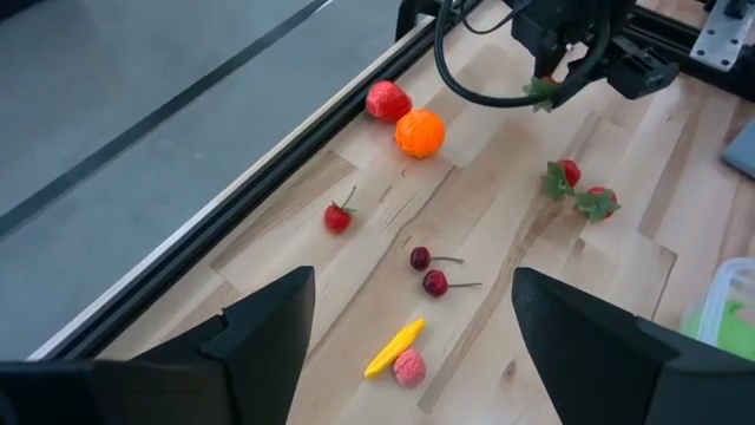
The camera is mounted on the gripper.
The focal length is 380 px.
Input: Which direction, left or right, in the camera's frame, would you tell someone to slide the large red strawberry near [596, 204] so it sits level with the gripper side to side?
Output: left
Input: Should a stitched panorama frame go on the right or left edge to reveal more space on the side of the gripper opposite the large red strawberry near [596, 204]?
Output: left
